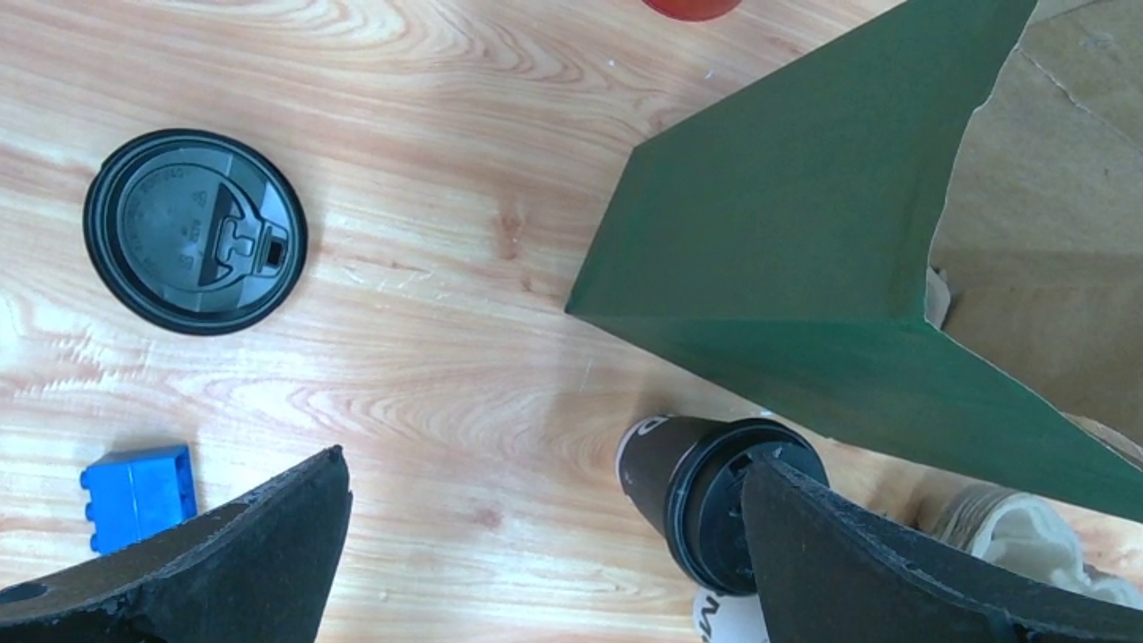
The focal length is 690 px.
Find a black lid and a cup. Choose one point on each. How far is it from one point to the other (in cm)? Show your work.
Black lid: pixel (192, 209), depth ≈ 31.6 cm
Cup: pixel (686, 458), depth ≈ 33.0 cm
Difference in the image plane ≈ 25.9 cm
Depth difference = 33.0 - 31.6 = 1.4 cm
Distance = √(difference in the image plane² + depth difference²) = √(25.9² + 1.4²) = 25.9 cm
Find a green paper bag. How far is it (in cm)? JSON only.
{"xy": [1040, 186], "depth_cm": 28.1}
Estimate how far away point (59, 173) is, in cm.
33.0
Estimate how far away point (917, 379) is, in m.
0.205
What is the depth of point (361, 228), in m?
0.374
